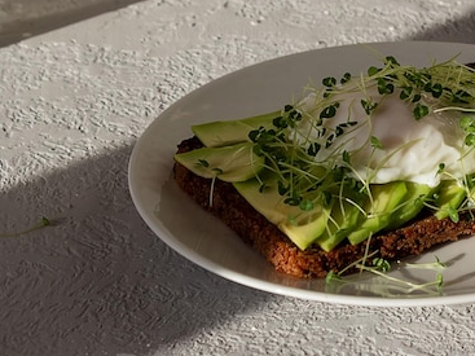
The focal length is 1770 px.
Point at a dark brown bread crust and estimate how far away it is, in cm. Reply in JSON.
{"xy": [377, 242], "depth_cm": 70.2}
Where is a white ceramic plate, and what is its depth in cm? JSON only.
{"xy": [467, 255], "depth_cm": 70.7}
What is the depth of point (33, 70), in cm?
89.7
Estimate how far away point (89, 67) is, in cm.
89.5
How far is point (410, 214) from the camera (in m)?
0.71
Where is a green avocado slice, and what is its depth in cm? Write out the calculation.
Position in the image: (285, 212)
Endpoints: (234, 183), (321, 233)
Apparent size = sqrt((321 - 234)^2 + (233 - 183)^2) = 100 px
Physical size: about 4.0 cm
Distance = focal length * physical size / apparent size = 1770 * 4.0 / 100 = 70.8 cm
